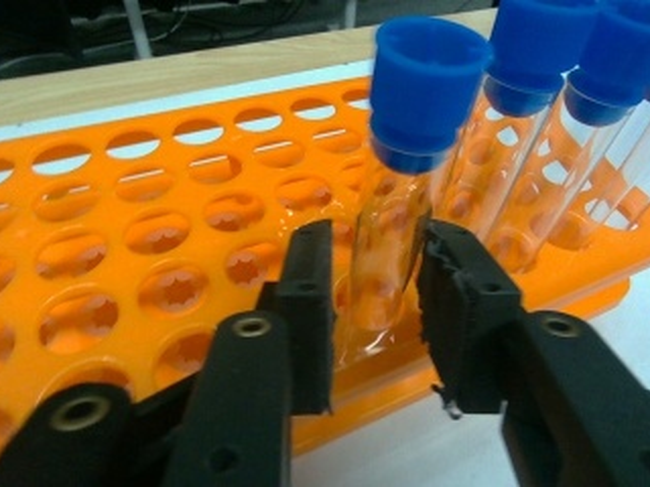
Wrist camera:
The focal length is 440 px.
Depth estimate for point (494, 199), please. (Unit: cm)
Point (494, 199) sits about 10.0 centimetres away.
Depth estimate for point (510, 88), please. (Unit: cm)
Point (510, 88) sits about 7.8 centimetres away.
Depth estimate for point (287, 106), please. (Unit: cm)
Point (287, 106) sits about 17.4 centimetres away.
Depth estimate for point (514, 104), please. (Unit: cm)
Point (514, 104) sits about 8.0 centimetres away.
